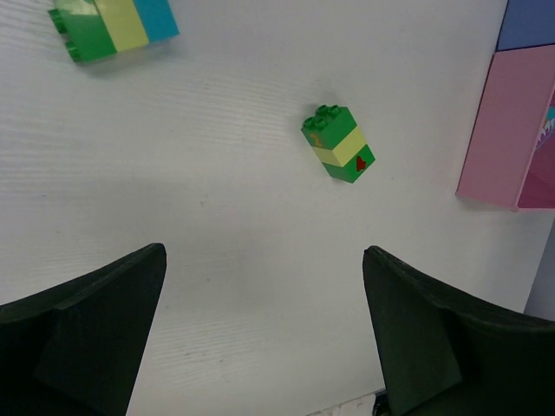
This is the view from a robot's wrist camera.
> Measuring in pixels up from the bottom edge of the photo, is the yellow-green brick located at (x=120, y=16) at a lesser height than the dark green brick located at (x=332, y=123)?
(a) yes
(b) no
(b) no
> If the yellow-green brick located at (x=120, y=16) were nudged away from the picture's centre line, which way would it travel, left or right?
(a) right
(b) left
(b) left
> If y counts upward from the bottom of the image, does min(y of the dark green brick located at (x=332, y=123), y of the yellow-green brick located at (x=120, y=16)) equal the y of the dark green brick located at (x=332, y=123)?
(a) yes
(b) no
(a) yes
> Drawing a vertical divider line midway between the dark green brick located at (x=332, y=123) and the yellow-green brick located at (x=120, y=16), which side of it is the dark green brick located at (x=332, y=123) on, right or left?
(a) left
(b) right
(b) right
